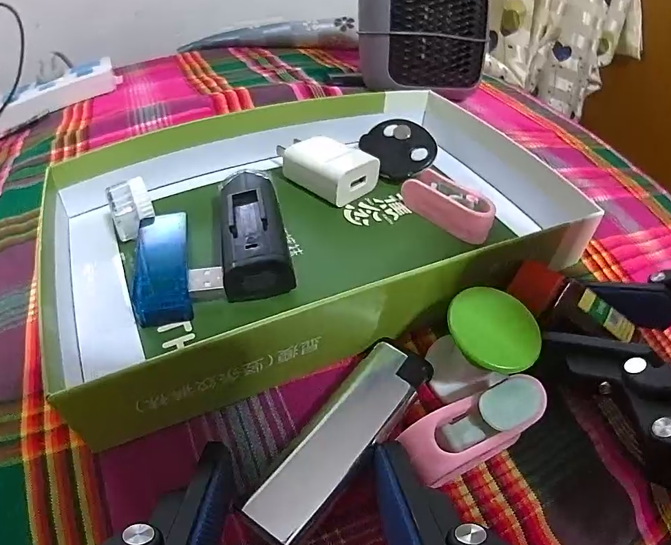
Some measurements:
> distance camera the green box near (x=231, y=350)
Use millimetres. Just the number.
111
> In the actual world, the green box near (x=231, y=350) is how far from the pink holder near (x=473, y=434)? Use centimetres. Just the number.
7
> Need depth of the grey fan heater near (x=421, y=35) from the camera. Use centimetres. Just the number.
30
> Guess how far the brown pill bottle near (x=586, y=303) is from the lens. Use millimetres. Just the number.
138
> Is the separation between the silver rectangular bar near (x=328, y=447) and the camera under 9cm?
No.
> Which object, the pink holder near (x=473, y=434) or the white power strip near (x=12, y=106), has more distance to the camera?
white power strip
